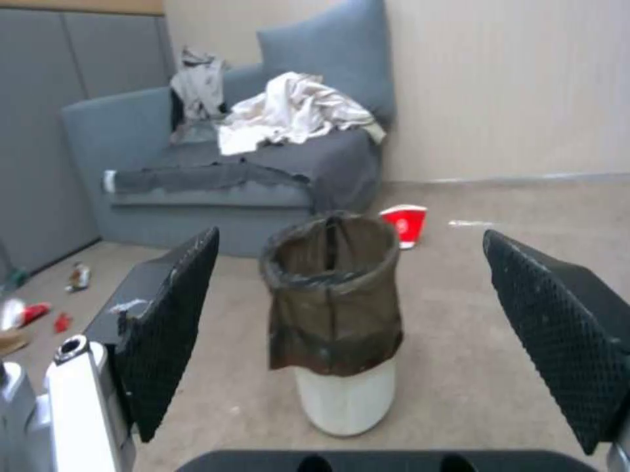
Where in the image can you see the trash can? (335, 322)
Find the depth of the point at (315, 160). 105.5 cm
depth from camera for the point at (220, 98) 178.9 cm
